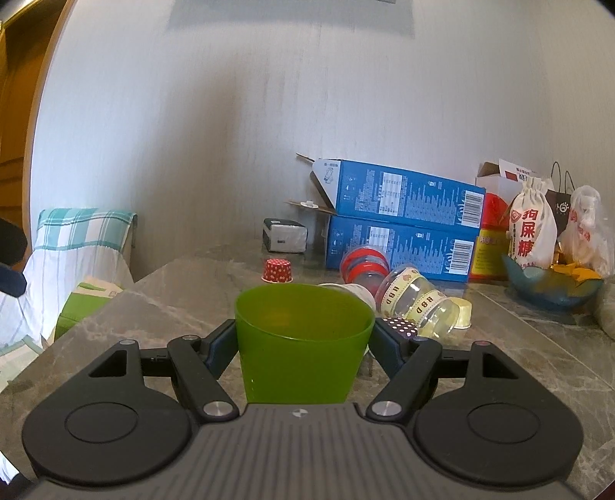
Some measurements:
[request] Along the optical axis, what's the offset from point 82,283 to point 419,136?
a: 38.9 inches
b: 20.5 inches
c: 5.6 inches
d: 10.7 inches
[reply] d
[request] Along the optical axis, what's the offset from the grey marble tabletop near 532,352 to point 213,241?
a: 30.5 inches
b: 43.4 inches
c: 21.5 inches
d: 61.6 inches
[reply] c
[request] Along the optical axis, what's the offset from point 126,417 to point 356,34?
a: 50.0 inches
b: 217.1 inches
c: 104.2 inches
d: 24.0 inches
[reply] d
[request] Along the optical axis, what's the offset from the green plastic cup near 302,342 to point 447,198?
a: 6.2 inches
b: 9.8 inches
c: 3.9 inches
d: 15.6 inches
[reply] d
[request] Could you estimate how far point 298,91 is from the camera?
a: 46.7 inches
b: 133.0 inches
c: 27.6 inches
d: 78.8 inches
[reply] c
